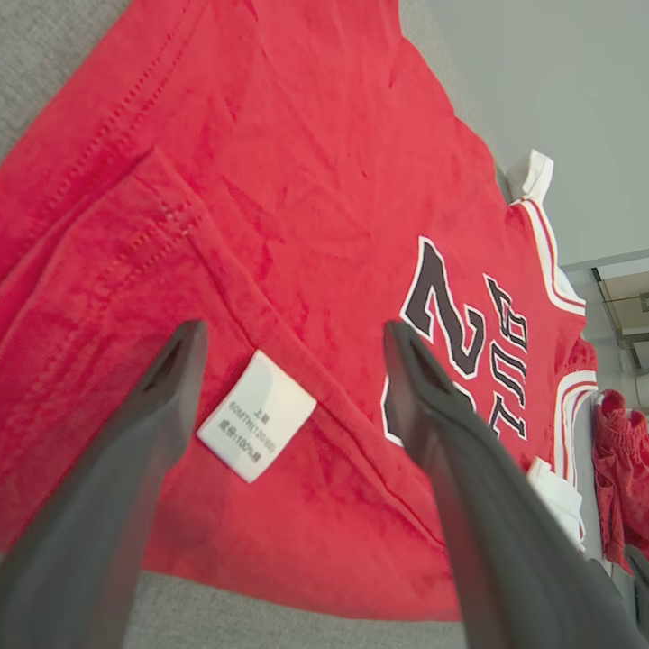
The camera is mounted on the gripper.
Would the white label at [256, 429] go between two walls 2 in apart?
Yes.
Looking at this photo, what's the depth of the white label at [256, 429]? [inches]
Approximately 4.8 in.
